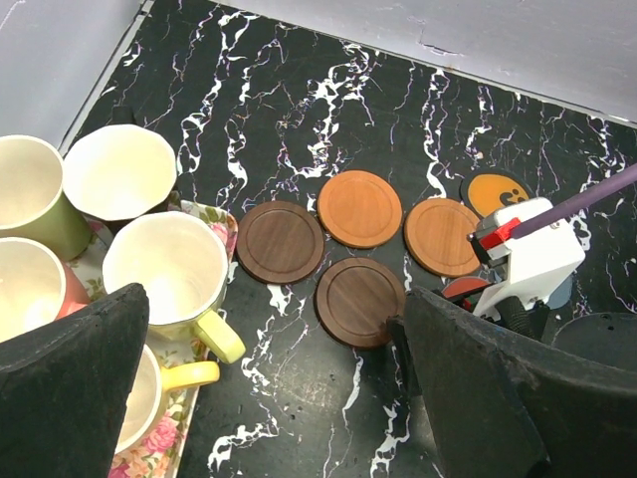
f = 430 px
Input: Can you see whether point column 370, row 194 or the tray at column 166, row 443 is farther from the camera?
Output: point column 370, row 194
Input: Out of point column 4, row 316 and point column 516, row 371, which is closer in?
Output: point column 516, row 371
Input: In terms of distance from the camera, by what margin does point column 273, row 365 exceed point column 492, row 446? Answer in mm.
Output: 295
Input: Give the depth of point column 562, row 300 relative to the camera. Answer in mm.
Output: 465
